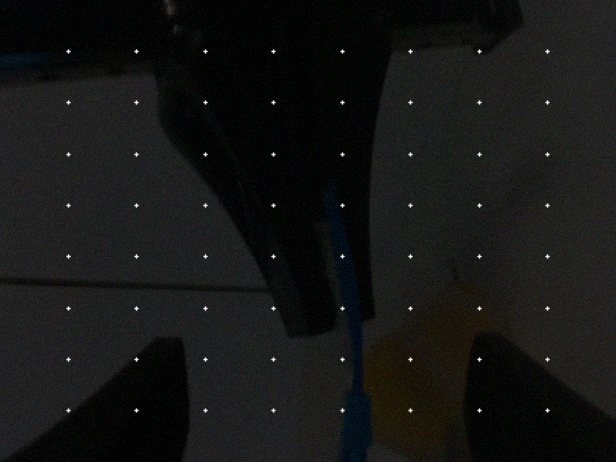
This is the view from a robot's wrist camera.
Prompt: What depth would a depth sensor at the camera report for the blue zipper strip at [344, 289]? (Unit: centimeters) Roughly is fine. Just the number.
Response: 14

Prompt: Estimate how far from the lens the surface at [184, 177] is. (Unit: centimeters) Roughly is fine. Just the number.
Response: 60

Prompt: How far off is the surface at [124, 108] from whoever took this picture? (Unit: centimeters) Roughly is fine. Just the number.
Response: 60

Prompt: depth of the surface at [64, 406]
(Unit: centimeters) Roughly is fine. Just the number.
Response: 56

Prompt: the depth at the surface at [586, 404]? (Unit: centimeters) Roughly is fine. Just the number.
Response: 9

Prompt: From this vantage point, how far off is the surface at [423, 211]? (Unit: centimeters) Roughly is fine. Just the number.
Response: 39

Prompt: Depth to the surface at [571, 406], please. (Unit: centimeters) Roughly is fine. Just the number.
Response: 9

